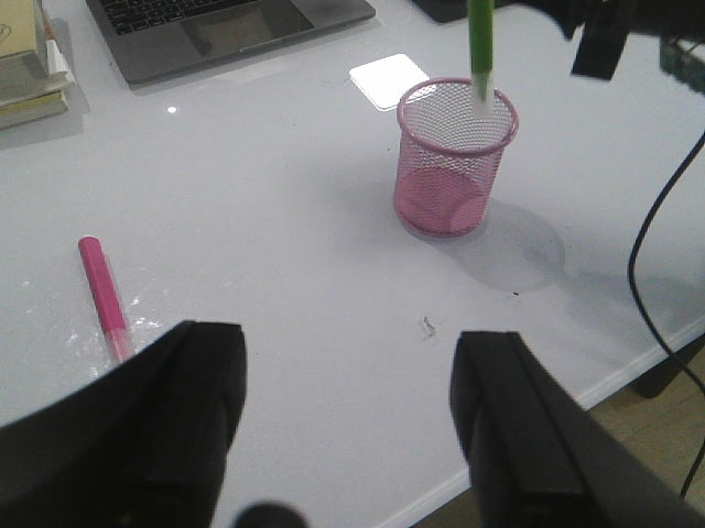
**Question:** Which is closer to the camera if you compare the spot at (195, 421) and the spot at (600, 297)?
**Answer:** The spot at (195, 421) is closer.

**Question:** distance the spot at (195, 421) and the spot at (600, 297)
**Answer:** Around 400 millimetres.

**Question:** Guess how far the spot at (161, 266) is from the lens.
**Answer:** Roughly 430 millimetres.

